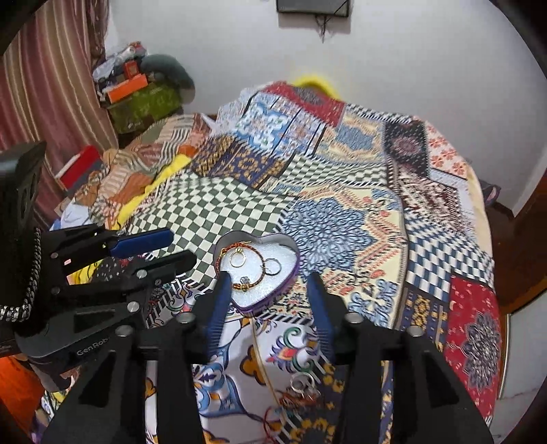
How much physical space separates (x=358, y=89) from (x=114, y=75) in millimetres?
1618

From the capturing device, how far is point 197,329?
73 millimetres

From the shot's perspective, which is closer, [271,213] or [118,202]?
[271,213]

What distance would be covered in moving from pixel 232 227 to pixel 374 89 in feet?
4.109

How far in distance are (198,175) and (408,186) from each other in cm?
41.6

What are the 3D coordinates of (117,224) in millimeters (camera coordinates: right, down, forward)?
(-335, -4, 393)

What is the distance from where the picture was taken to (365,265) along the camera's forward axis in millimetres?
217

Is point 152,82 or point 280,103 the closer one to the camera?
point 280,103

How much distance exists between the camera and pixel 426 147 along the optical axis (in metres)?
0.448

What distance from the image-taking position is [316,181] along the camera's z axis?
375 mm

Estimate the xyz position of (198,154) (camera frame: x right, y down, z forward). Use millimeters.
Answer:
(-172, -182, 499)

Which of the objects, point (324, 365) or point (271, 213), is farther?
point (271, 213)

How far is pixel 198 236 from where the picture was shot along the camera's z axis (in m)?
0.289

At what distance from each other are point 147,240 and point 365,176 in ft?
1.138

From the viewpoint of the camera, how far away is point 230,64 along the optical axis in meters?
1.099

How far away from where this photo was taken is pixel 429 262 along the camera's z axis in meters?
0.206

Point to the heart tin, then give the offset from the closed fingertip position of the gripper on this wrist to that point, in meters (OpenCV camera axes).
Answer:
[256,270], offset (-0.012, 0.013, 0.105)

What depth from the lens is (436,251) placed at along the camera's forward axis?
218mm
